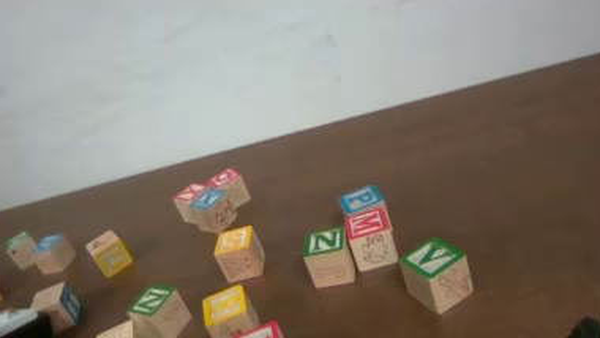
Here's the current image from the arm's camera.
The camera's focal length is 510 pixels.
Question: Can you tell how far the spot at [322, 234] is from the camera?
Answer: 38.0 centimetres.

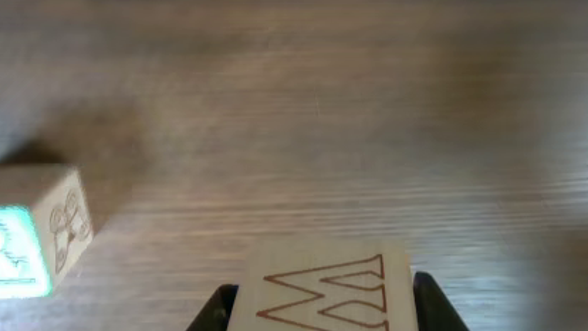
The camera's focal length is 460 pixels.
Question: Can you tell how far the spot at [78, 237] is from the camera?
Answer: 15.9 centimetres.

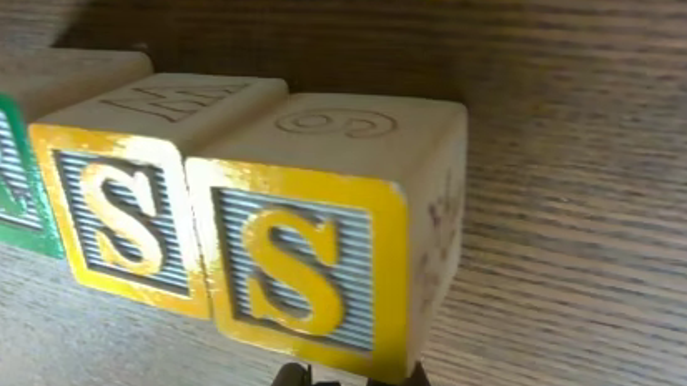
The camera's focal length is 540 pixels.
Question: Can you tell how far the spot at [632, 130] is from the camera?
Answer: 7.7 centimetres.

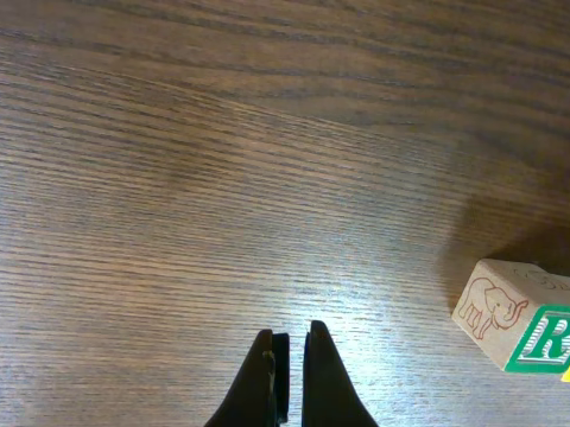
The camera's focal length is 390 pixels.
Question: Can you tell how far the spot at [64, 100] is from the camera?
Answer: 10.0 centimetres.

